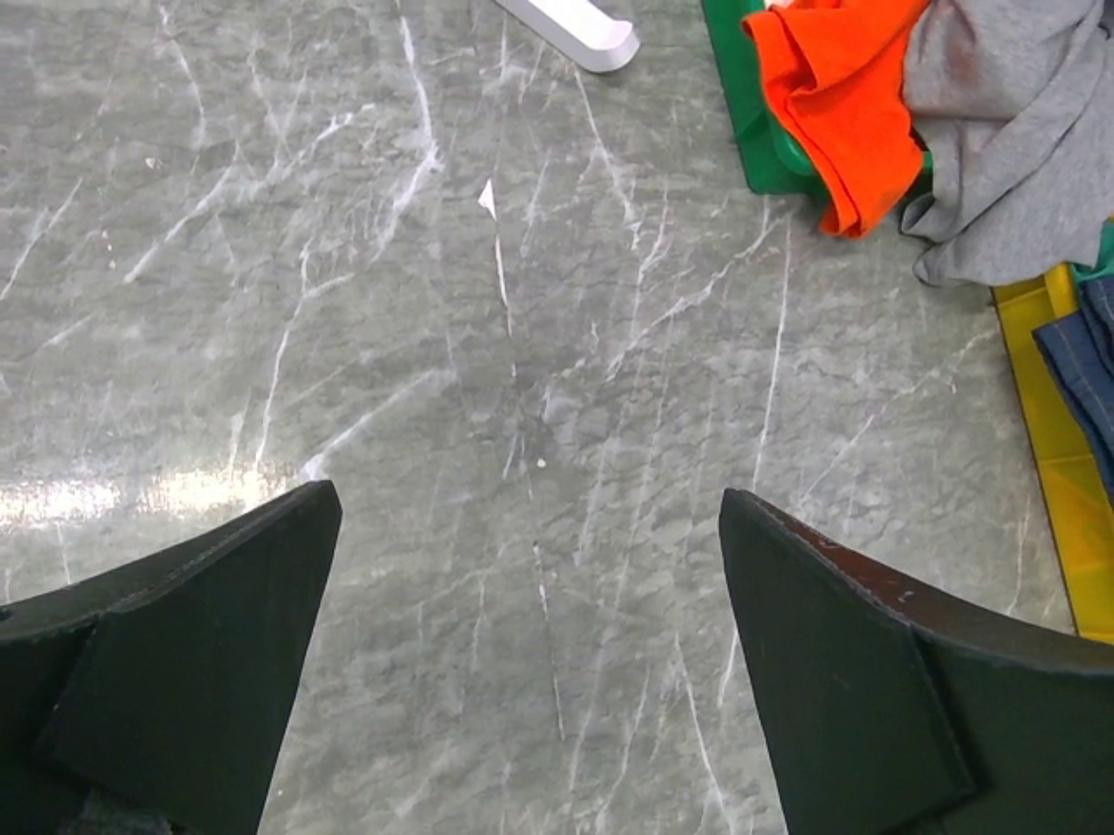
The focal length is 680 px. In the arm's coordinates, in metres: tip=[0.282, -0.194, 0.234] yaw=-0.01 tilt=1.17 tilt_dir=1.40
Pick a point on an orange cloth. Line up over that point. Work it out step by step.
Orange cloth: pixel (829, 53)
Where the gripper would land: (392, 555)
Gap right in the picture ≈ 0.216 m
Gap up in the picture ≈ 0.293 m
Picture right, in the arm's axes = (cos(yaw), sin(yaw)) = (cos(-0.01), sin(-0.01)) = (1.000, -0.010)
Picture up, in the arm's axes = (-sin(yaw), cos(yaw)) = (0.010, 1.000)
Move = gap right * picture right + gap up * picture up = 0.216 * (1.000, -0.010) + 0.293 * (0.010, 1.000) = (0.219, 0.291) m
Target = tip + move = (0.282, -0.194) + (0.219, 0.291) = (0.501, 0.097) m
Distance to move = sqrt(0.219^2 + 0.291^2) = 0.364 m
Already lined up (within 0.02 m)? 0.364 >= 0.02, so no
